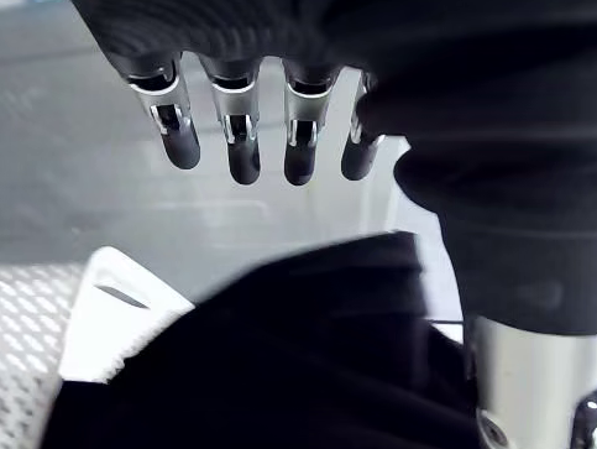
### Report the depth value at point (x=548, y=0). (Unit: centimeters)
4.0 centimeters

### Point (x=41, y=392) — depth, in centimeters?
24.5 centimeters

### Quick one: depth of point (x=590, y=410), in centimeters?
6.7 centimeters

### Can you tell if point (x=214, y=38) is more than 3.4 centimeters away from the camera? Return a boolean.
True

